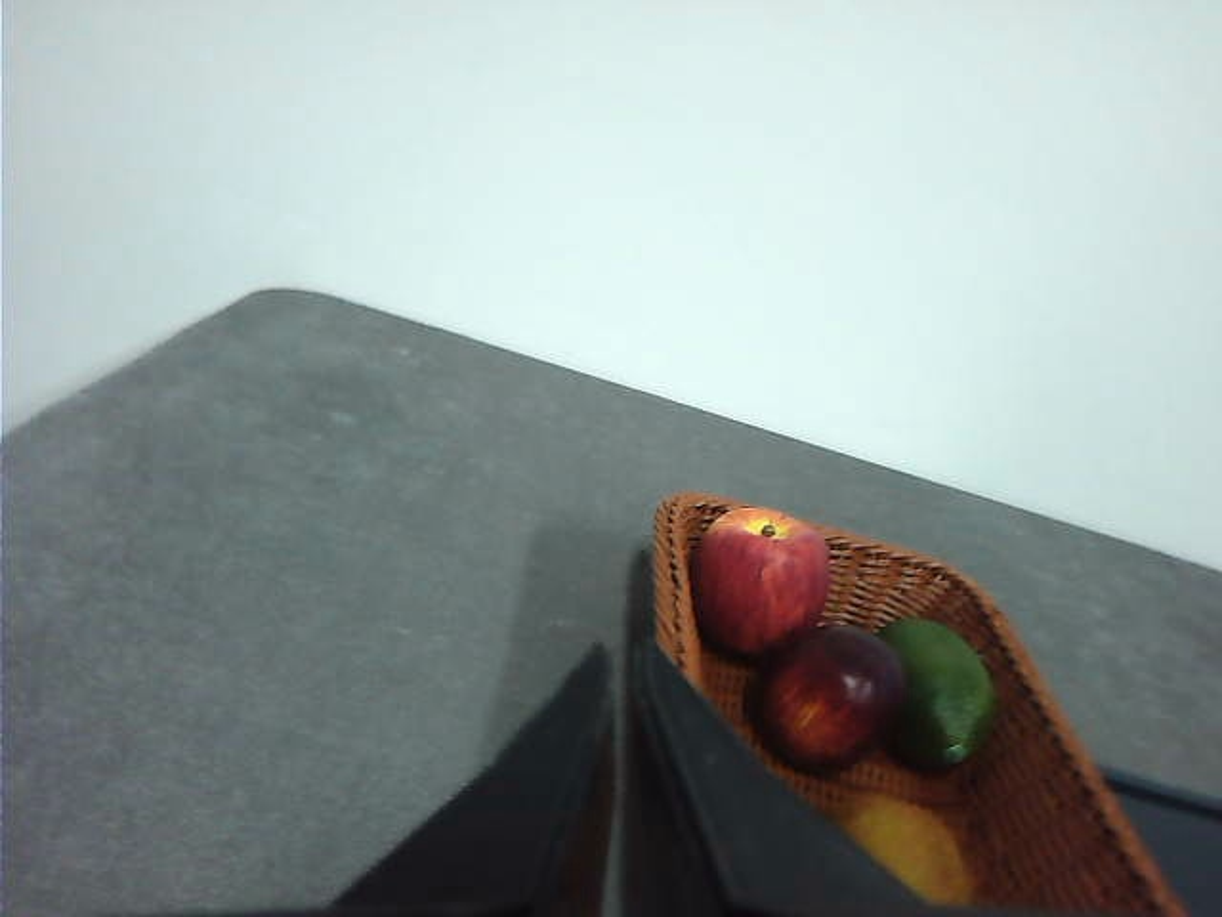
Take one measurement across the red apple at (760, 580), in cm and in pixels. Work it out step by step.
Physical span ~ 7.4 cm
Endpoints: (760, 509), (760, 654)
Span in pixels = 654 - 509 = 145 px
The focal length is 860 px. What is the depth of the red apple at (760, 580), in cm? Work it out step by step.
Distance = focal length * physical span / span in pixels = 860 * 7.4 / 145 = 43.9 cm
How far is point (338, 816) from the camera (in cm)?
30.8
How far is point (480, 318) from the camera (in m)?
0.746
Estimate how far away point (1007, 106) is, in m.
0.659
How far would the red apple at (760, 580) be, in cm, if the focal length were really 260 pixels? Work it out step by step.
Distance = focal length * physical span / span in pixels = 260 * 7.4 / 145 = 13.3 cm
